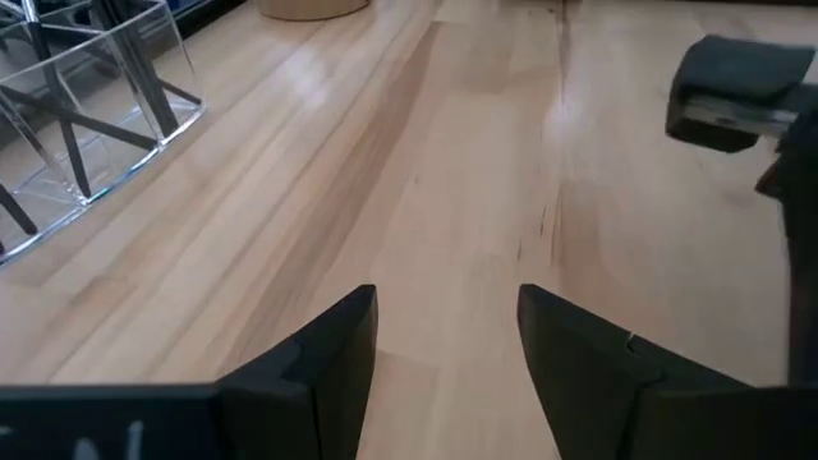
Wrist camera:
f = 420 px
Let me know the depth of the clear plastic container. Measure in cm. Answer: 26.7
